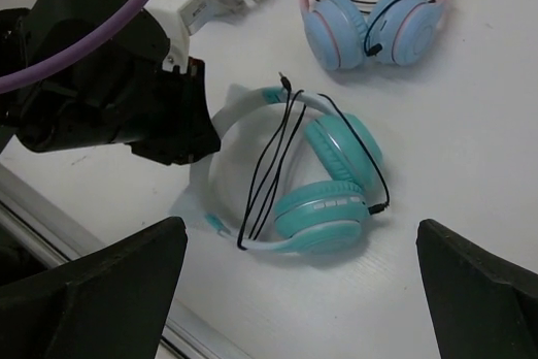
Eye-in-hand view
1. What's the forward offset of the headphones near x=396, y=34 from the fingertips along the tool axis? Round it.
~30 cm
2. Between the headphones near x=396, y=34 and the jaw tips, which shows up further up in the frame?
the headphones near x=396, y=34
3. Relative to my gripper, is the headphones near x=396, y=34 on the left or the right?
right
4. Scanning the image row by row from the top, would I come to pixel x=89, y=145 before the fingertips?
yes
